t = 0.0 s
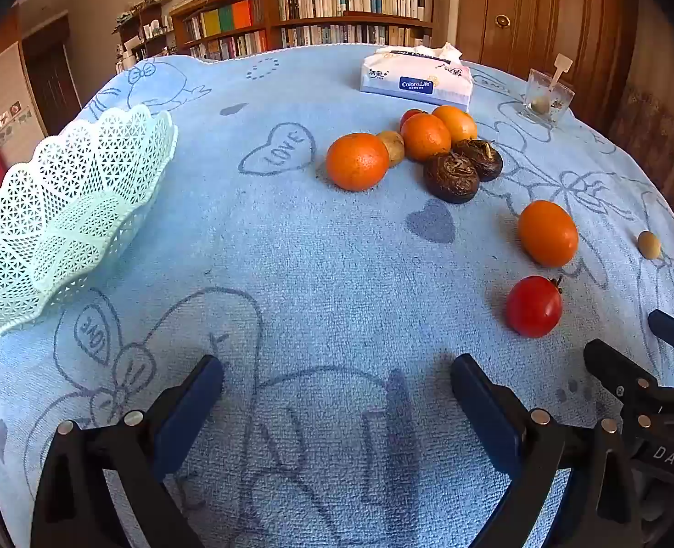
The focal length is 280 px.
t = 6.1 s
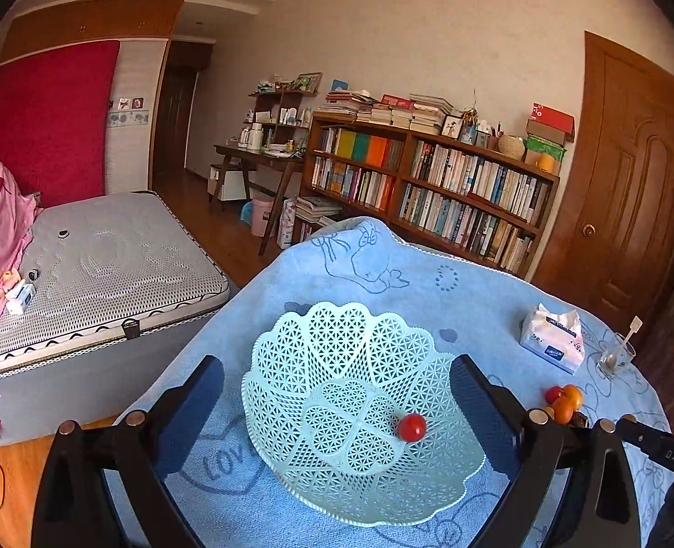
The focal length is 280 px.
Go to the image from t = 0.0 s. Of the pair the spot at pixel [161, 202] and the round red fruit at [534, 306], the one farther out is the spot at pixel [161, 202].
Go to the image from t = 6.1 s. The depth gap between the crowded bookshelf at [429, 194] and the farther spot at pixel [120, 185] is 100.7 centimeters.
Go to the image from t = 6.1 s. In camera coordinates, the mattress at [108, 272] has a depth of 85.7 centimeters.
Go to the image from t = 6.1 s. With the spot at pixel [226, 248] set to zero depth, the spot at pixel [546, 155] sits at -121.8 centimeters.
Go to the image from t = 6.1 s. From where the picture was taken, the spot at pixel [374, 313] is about 38.1 centimeters away.
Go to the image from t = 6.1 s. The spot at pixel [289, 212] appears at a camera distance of 212.1 centimeters.
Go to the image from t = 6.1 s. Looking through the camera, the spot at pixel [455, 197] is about 134.8 centimeters away.
